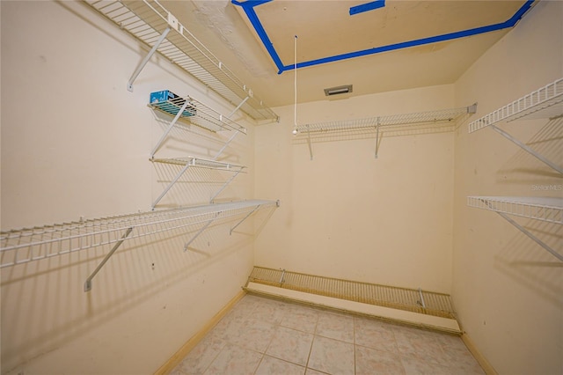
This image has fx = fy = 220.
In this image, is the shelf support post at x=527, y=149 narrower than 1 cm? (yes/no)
no
